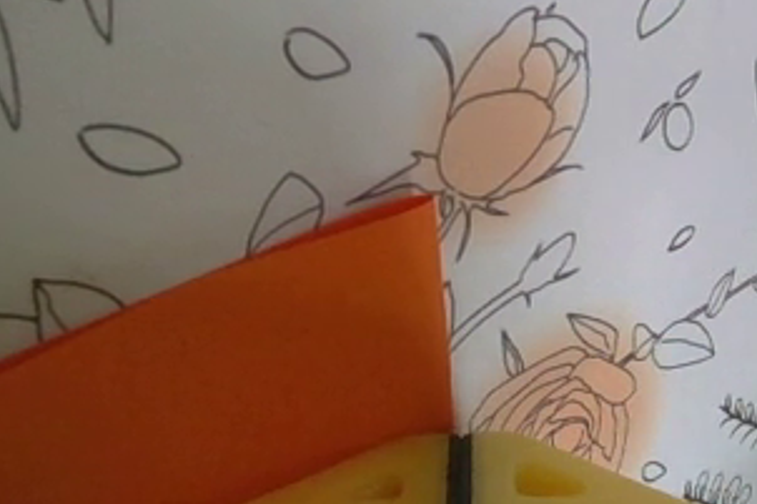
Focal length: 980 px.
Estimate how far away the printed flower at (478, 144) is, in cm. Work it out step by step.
True size ≈ 2.2 cm
Edges: (444, 235), (530, 7)
Size in the image = √((530 - 444)² + (235 - 7)²) = 244 px
Depth = focal length × true size / size in the image = 980 × 2.2 / 244 = 8.8 cm
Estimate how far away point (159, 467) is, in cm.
7.3
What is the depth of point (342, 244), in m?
0.08
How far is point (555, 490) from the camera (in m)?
0.08
